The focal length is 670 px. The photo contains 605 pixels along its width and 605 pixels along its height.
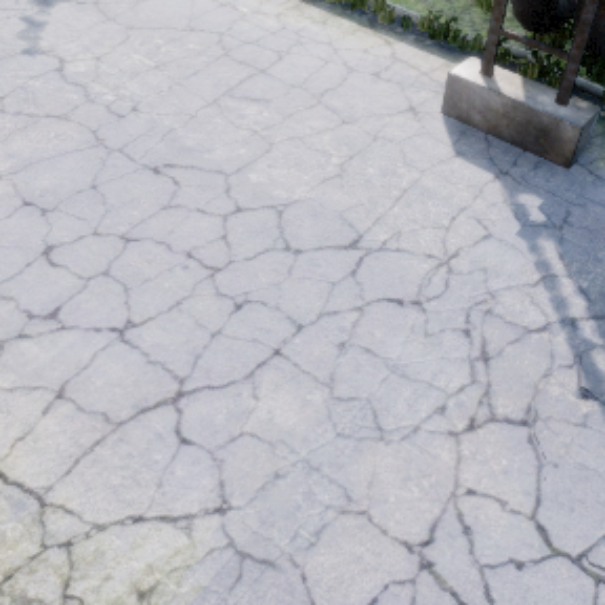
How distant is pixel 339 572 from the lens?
4583 millimetres

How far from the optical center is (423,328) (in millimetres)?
5861

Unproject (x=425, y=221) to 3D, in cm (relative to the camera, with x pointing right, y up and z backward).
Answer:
(129, 85, -678)

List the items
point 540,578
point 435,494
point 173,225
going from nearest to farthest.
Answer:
point 540,578 → point 435,494 → point 173,225

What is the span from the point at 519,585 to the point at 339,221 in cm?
365

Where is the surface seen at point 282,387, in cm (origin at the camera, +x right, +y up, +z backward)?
(-12, -64, -550)

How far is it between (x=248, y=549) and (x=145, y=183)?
398 centimetres

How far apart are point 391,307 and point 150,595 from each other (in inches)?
112

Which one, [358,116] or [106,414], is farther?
[358,116]

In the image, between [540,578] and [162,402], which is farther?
[162,402]

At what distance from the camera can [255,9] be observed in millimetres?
9976

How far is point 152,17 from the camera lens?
383 inches

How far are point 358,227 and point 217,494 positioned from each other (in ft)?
9.63

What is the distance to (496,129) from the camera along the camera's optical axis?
7665 mm

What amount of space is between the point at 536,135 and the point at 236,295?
3952 mm

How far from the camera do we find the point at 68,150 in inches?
298

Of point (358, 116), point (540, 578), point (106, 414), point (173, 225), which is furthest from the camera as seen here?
point (358, 116)

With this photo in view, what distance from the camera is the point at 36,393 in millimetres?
5519

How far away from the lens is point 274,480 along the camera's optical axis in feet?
16.4

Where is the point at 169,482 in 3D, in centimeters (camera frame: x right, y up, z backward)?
(-88, -120, -502)

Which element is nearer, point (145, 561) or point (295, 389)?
point (145, 561)

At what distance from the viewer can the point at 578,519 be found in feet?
15.5

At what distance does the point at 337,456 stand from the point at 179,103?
502 cm
